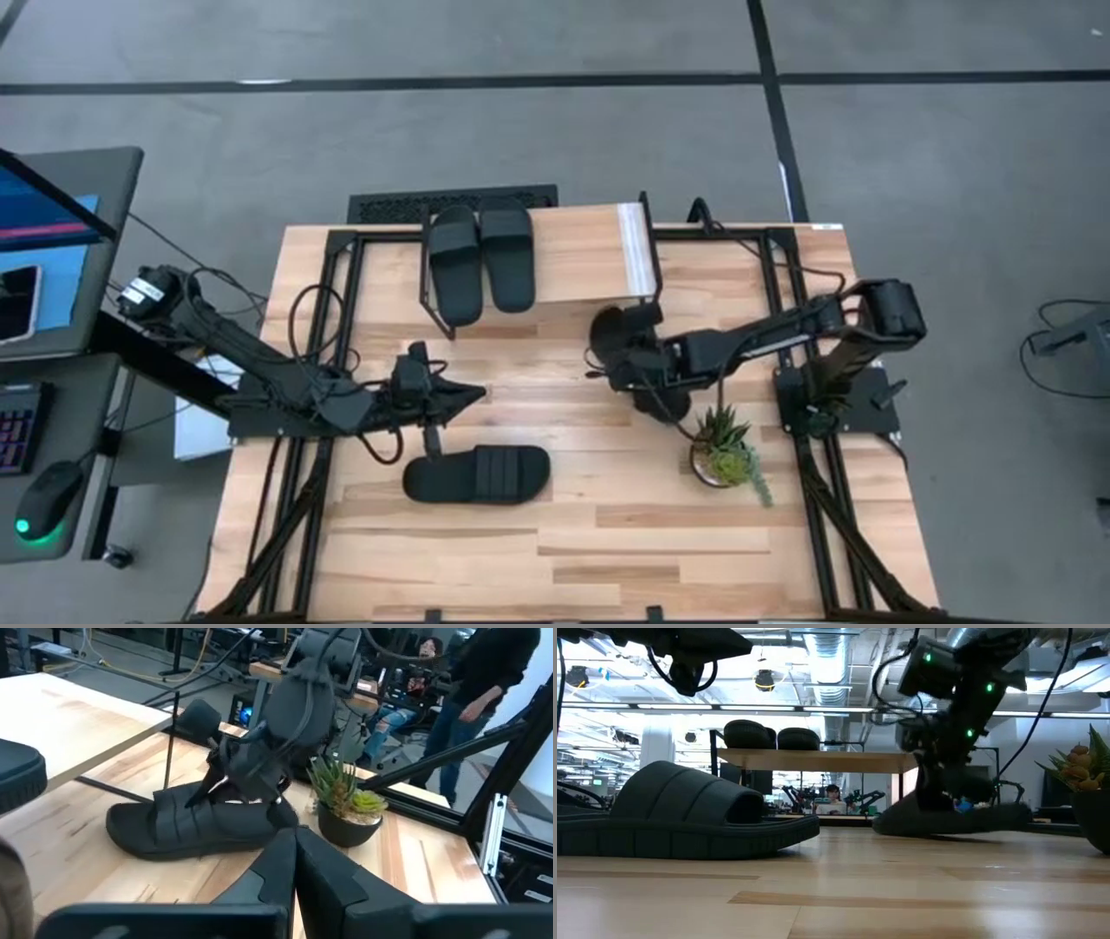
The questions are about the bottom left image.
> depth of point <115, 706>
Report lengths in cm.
40.3
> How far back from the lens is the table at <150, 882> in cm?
36.7
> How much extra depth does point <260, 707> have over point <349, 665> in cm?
173.2
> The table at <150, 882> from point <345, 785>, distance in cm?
30.8
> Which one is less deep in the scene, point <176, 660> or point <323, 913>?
point <323, 913>
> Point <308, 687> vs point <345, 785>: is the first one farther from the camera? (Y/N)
N
